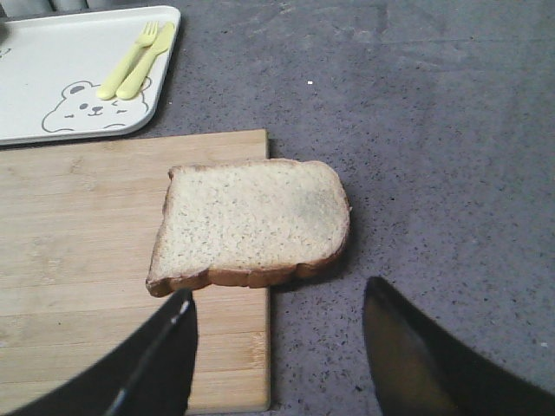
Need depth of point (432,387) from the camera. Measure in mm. 68
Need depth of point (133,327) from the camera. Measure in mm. 278
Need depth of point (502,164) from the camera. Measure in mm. 359
